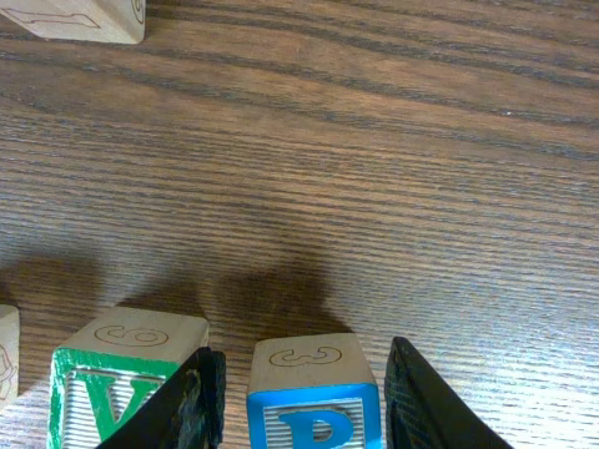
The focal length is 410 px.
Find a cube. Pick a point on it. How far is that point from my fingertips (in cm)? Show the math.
Where the fingertips would meet: pixel (287, 368), depth ≈ 9.5 cm
Cube: pixel (313, 393), depth ≈ 9.1 cm
Forward = object depth − fingertip depth = 9.1 − 9.5 = -0.4 cm
Right of the fingertips ≈ 0.6 cm
Down from the fingertips ≈ 0.4 cm
Total distance = √(forward² + right² + down²) = √((-0.4)² + 0.6² + 0.4²) = 0.8 cm
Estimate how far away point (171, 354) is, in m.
0.10
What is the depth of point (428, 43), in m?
0.11
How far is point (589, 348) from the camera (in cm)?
12.1
